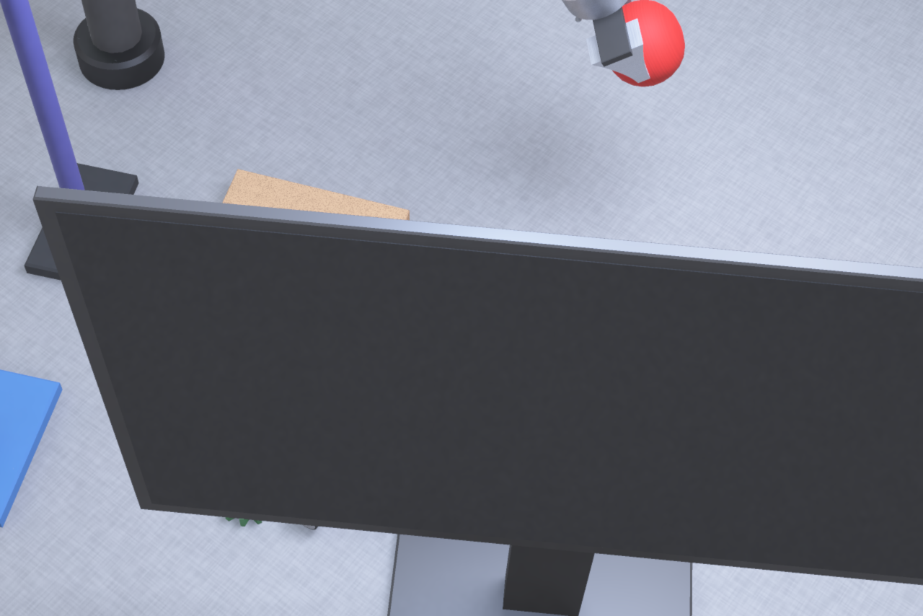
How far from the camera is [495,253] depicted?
2.266 feet

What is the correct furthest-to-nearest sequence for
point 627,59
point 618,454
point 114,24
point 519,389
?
1. point 114,24
2. point 627,59
3. point 618,454
4. point 519,389

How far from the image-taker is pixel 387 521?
94.8 centimetres

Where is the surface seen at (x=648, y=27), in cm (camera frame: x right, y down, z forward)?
(13.8, -20.8, 110.4)

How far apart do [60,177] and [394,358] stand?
1.702ft

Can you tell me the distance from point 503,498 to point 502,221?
1.384 ft

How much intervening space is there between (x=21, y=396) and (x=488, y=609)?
398 millimetres

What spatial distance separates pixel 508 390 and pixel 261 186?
0.527 meters

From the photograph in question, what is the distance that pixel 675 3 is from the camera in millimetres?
1428

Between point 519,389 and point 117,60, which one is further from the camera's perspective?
point 117,60

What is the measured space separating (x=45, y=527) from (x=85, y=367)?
13.9 cm

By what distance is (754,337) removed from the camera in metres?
0.730

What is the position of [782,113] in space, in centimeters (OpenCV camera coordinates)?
(29.1, -17.7, 135.7)

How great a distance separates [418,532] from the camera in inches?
37.76

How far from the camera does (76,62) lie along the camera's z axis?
4.477 feet

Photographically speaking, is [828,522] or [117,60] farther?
[117,60]

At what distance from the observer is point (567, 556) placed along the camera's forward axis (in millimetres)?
992

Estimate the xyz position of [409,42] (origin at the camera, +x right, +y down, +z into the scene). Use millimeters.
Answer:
(-48, -247, 1390)

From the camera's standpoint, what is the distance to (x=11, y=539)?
110.9 cm

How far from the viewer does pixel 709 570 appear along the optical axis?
3.649 ft

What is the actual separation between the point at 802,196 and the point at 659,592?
0.404 meters

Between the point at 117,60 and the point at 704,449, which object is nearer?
the point at 704,449

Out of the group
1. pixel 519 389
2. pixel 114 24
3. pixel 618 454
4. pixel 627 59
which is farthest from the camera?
pixel 114 24
